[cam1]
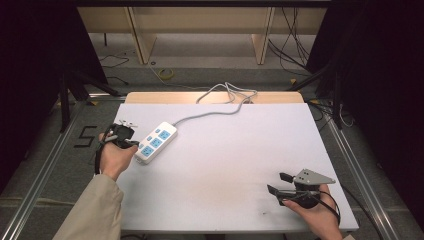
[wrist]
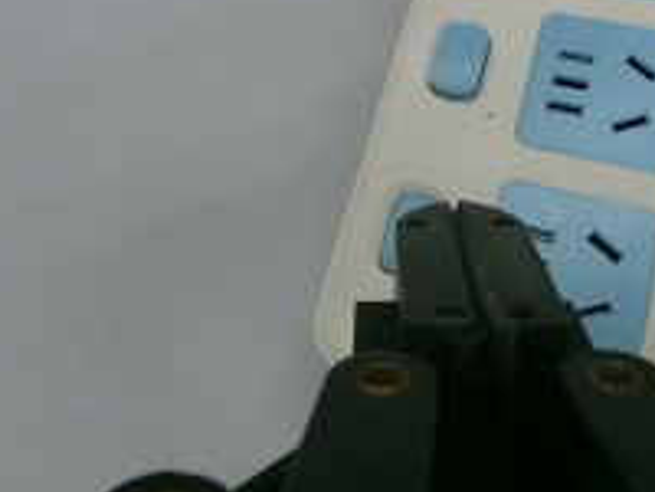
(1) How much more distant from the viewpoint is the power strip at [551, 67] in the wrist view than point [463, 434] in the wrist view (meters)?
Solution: 0.073
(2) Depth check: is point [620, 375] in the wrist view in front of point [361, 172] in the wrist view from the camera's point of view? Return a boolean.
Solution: true
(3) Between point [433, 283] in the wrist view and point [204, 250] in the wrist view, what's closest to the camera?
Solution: point [433, 283] in the wrist view
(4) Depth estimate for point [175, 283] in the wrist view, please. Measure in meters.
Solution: 0.192
